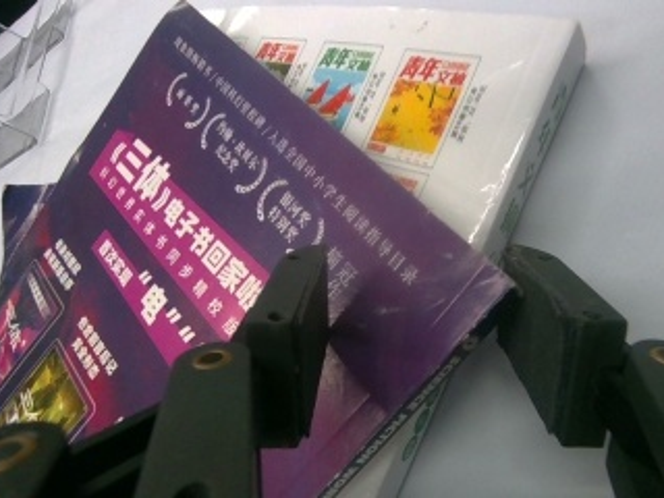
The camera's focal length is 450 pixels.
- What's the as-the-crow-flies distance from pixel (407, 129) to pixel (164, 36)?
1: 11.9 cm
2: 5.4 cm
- 1
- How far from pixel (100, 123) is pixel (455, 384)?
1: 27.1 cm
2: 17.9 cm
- 2
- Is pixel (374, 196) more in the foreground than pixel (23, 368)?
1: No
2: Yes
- 2
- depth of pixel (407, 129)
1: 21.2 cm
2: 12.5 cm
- 2
